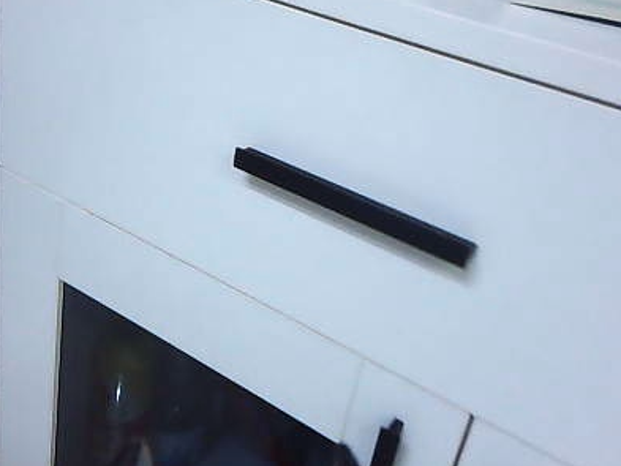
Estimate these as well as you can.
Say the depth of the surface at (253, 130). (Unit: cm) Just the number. 41.8
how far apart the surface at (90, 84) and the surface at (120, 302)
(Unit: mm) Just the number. 159
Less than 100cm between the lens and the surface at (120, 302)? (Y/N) Y
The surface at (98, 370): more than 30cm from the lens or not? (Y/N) Y
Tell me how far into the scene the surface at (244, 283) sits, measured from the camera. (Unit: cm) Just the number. 46.4
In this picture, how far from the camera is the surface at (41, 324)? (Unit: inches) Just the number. 22.4
